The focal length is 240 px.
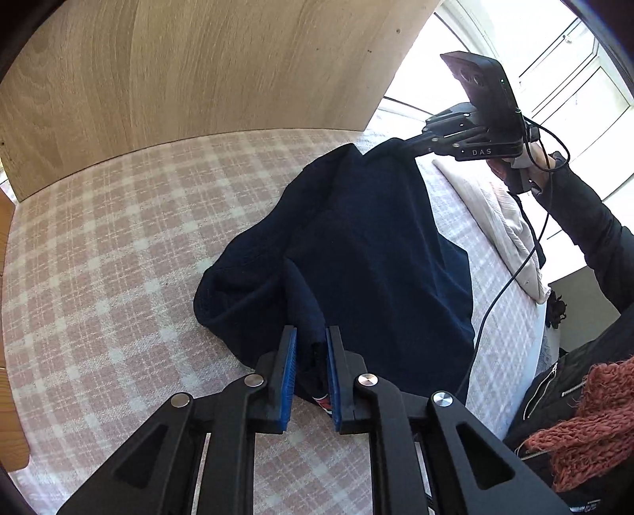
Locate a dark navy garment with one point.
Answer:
(356, 246)

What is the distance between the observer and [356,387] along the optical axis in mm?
72

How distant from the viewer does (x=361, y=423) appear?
6.1cm

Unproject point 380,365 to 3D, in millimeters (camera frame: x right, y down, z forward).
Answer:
(61, 92, 210)

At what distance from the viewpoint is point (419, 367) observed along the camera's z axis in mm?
223

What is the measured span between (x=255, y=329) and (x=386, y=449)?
0.15m

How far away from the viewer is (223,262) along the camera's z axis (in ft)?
0.68

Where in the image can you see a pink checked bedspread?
(99, 246)

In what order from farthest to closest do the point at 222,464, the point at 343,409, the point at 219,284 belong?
the point at 219,284
the point at 343,409
the point at 222,464

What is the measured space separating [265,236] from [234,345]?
0.11 meters

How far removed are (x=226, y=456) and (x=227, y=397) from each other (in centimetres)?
2.3

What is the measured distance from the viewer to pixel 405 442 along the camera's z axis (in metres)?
0.05

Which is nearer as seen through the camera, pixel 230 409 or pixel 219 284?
pixel 230 409

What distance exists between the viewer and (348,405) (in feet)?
0.22

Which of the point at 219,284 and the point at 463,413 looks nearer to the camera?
the point at 463,413

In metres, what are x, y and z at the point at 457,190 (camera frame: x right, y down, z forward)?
(0.332, -0.179, 0.480)

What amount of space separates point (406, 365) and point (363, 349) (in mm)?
56

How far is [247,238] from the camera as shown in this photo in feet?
0.74

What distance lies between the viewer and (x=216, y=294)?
195 millimetres
